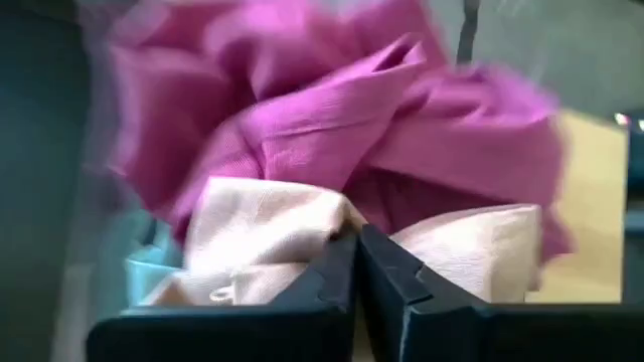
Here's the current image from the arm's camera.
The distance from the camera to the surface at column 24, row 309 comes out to 170 millimeters.
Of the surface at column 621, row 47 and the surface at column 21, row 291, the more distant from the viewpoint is the surface at column 621, row 47.
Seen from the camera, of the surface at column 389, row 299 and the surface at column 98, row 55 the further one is the surface at column 98, row 55.
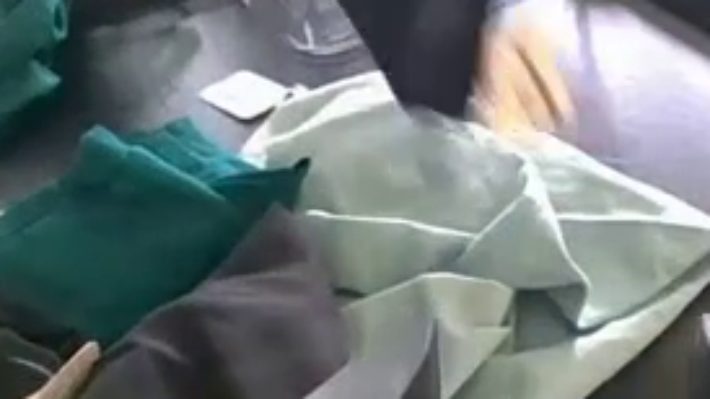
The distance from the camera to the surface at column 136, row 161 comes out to 367 millimeters.
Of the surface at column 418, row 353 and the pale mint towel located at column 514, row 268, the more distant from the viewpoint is the pale mint towel located at column 514, row 268.
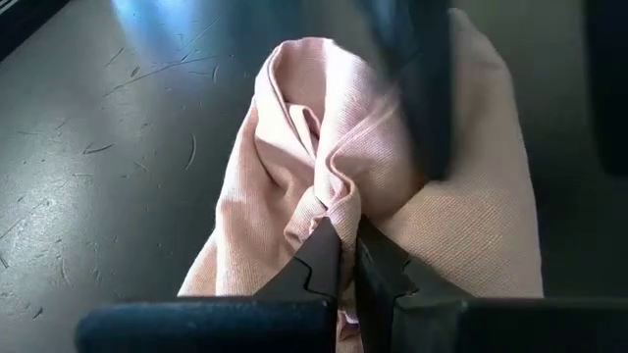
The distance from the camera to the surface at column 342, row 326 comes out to 98 millimeters.
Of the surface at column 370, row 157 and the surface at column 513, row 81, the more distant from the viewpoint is the surface at column 513, row 81.
